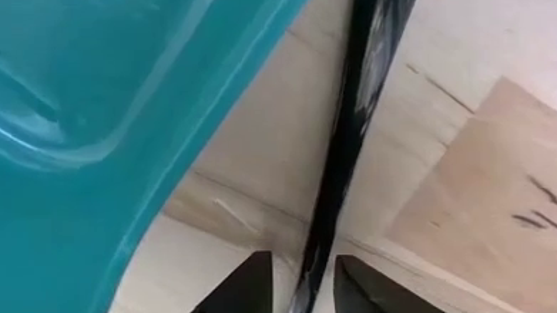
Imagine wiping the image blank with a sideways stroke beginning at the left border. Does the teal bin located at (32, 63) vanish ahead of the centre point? yes
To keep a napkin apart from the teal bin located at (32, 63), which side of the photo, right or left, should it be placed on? right
